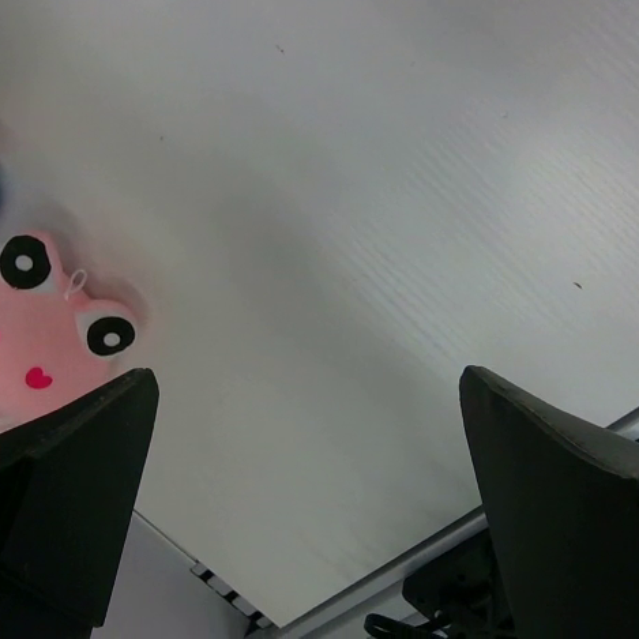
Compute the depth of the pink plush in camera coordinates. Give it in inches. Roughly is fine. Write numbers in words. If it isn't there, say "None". twelve inches
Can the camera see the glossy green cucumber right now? no
